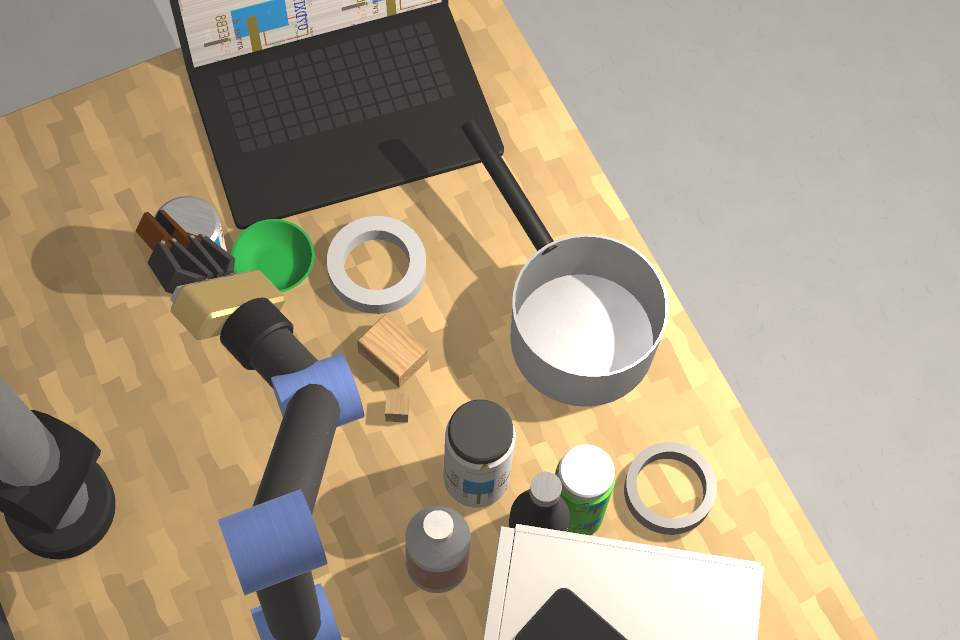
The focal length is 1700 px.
Report the point-to-point distance between the point at (462,103) and the bowl at (275,252). No need to be exact.
Answer: 0.3 meters.
Find which of the point at (462,103) and the jar at (586,486) lies farther from the camera.
Answer: The point at (462,103).
I'm trying to figure out if the point at (553,559) or the point at (582,241) is closer to the camera. Which?
Answer: The point at (553,559).
Find the depth of the bowl at (275,252). No need to be exact.
Answer: 2.0 meters.
